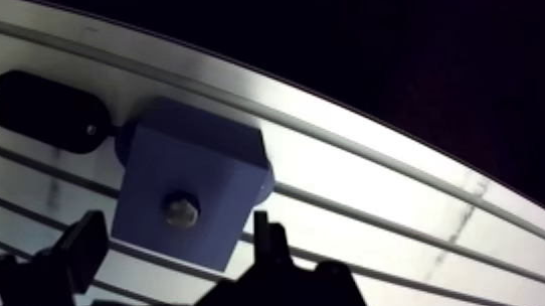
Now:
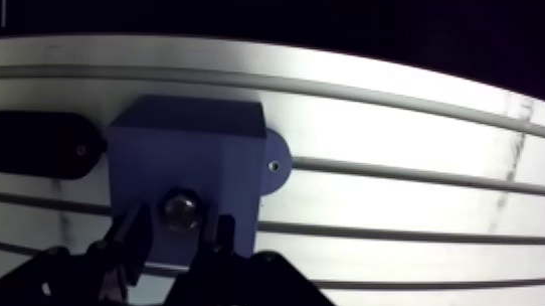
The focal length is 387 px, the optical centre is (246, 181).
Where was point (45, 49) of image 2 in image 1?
[81, 29]
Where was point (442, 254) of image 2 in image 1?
[379, 290]
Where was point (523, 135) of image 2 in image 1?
[472, 207]
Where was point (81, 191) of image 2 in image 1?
[78, 165]
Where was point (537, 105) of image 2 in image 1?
[491, 186]
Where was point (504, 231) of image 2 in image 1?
[436, 282]
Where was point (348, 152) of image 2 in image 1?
[321, 188]
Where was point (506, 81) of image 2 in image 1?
[470, 159]
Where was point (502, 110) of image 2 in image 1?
[460, 183]
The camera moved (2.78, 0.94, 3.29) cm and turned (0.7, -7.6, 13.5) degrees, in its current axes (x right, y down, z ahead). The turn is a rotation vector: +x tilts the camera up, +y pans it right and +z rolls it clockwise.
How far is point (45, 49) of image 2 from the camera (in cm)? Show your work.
Same point in image 1: (81, 29)
Lens distortion: too large to triangulate
Estimated depth: about 21.7 cm
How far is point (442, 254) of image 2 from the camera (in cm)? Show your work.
Same point in image 1: (379, 290)
Lens distortion: too large to triangulate
Estimated depth: about 28.3 cm
